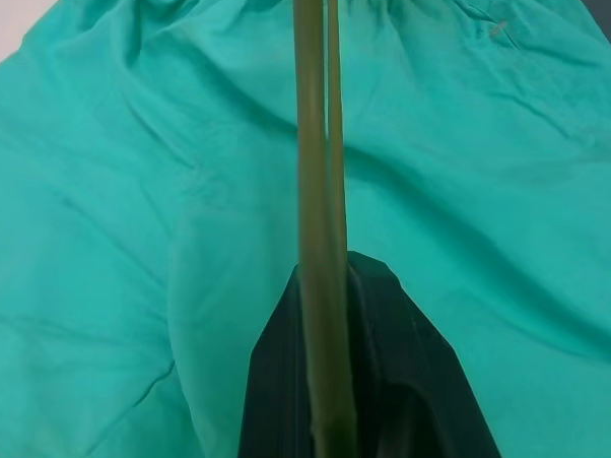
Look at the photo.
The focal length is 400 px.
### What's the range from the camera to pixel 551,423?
The camera is 137mm from pixel 551,423.

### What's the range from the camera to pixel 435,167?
The camera is 168mm from pixel 435,167.

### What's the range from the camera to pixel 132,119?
The camera is 212mm from pixel 132,119.

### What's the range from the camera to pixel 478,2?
The camera is 230mm from pixel 478,2.

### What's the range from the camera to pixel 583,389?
The camera is 141mm from pixel 583,389.

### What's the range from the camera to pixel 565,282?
The camera is 147mm from pixel 565,282.

